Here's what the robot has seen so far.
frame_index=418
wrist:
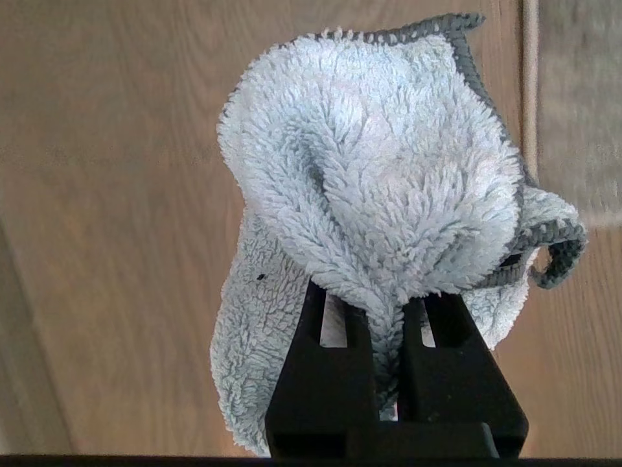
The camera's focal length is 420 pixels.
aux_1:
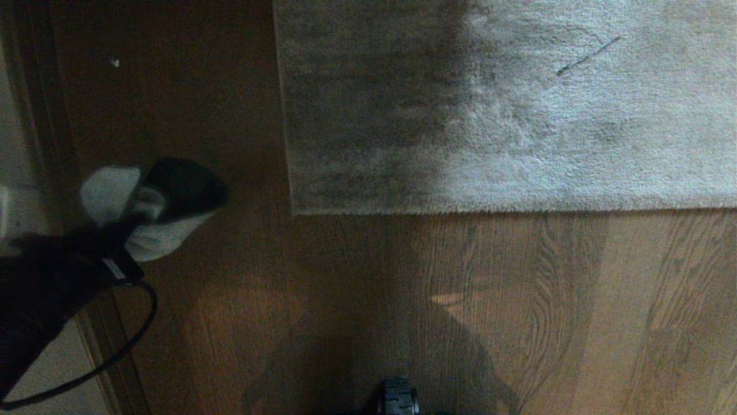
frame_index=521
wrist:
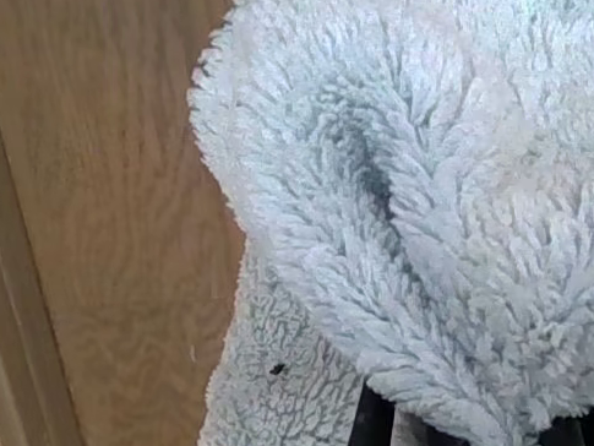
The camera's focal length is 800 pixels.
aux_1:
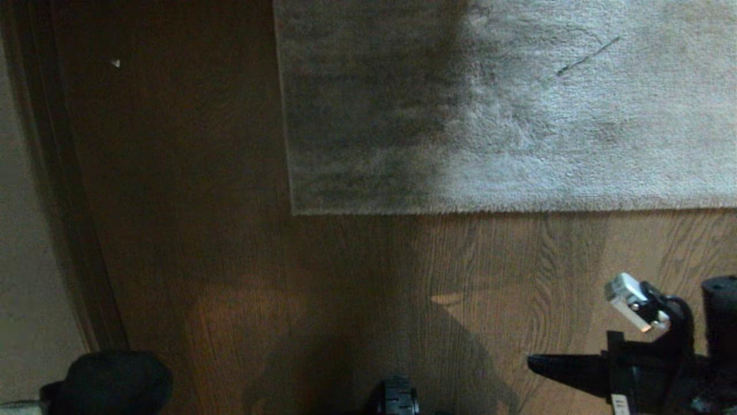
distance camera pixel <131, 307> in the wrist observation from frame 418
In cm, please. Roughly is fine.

34

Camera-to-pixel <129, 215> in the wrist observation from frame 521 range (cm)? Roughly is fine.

50

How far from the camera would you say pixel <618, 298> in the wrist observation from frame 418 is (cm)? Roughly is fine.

32

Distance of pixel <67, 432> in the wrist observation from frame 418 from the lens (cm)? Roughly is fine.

38

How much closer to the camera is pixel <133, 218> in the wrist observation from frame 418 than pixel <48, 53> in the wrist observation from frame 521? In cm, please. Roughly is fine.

16

